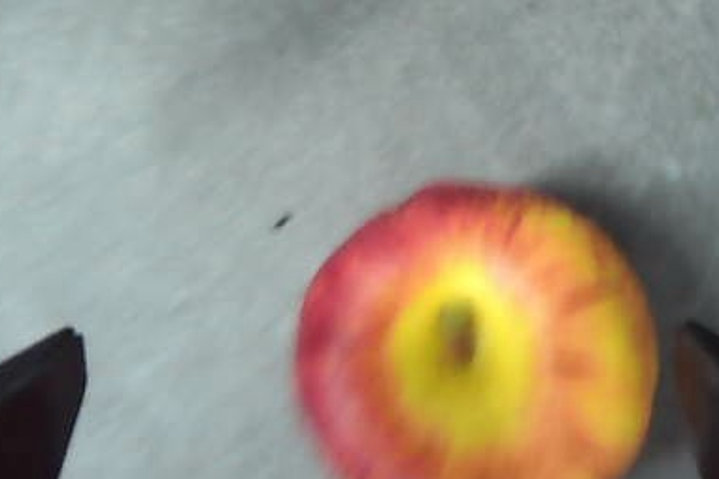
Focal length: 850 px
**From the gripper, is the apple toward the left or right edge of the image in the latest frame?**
right

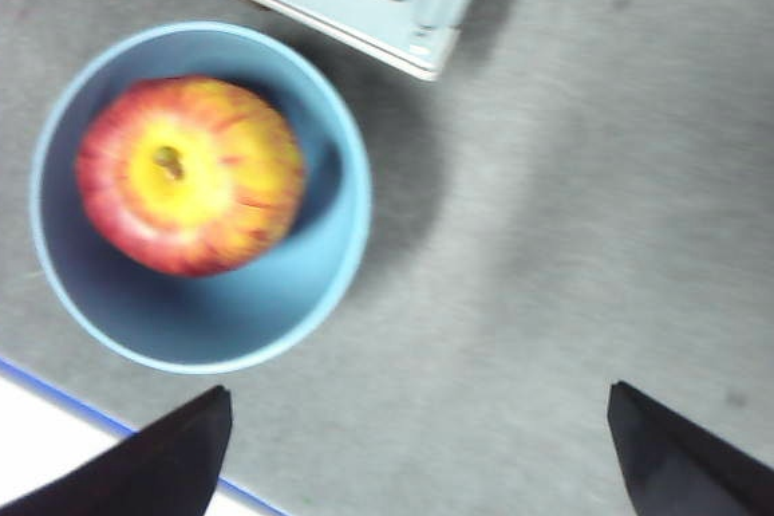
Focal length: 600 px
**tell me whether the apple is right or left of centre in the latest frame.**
left

